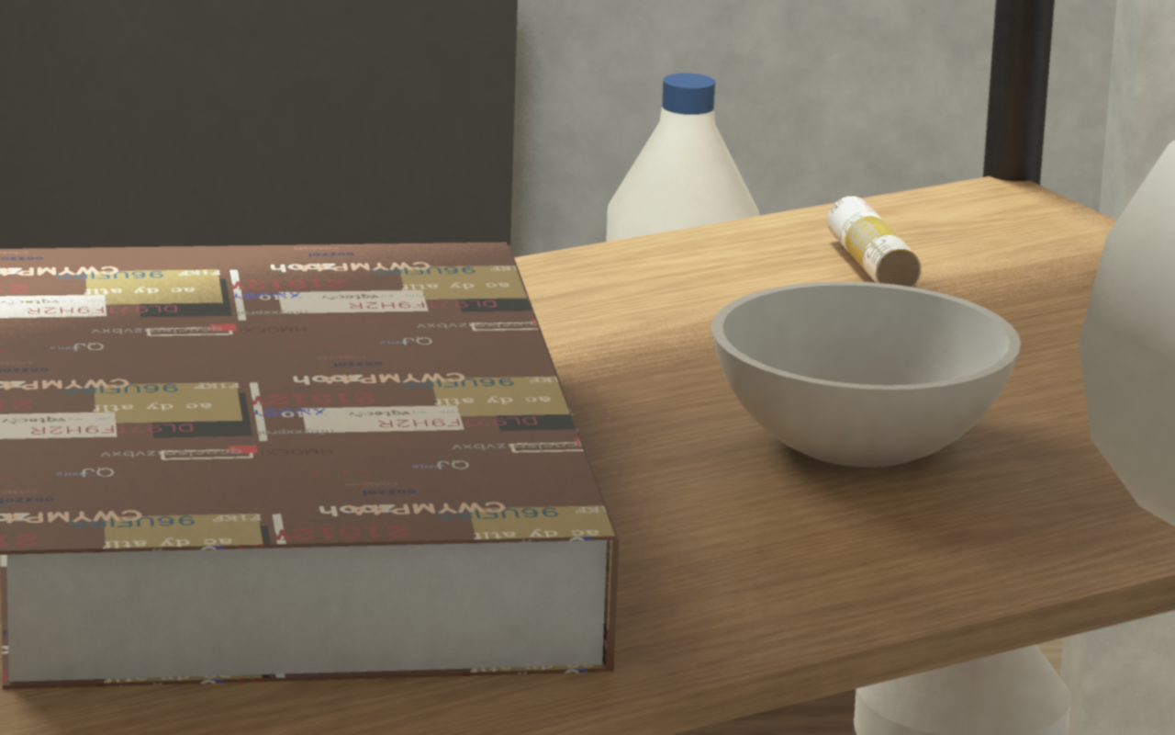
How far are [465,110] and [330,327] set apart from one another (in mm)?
2586

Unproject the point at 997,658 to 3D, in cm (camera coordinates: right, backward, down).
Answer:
(12.4, -121.8, 8.8)

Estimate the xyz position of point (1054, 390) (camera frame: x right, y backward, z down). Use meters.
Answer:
(0.131, -1.127, 0.007)

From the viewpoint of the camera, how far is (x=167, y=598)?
3.033 ft

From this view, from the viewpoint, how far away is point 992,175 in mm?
1306

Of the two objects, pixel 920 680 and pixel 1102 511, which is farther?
pixel 920 680

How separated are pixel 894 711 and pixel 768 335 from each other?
16.9 cm

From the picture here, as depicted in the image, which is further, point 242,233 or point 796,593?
point 242,233

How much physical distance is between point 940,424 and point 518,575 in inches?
6.36

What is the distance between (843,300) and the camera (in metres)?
1.111

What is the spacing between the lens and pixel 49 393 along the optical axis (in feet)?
3.294

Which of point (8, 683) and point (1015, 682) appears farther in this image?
point (1015, 682)

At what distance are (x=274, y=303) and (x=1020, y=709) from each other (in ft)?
0.934

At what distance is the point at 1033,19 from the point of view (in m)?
1.284

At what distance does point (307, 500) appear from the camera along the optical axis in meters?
0.946

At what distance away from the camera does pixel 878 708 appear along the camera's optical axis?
122.4 cm

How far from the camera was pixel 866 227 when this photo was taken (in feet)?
3.979
